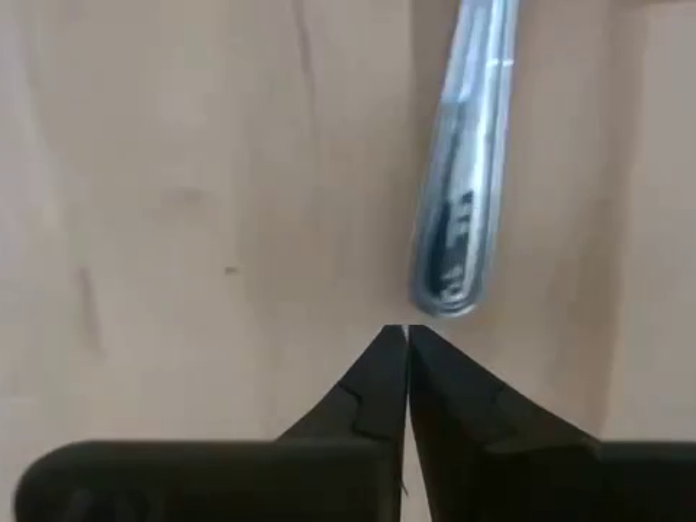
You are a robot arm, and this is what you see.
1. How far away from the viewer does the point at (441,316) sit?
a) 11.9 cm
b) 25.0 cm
a
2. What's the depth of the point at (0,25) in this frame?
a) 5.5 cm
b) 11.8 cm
b
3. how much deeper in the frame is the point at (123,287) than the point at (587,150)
2.3 cm.
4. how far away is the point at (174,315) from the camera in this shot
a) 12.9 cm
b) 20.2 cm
a
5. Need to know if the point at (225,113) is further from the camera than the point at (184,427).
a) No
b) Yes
a
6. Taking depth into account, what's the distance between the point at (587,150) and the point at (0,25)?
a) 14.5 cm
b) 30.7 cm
a
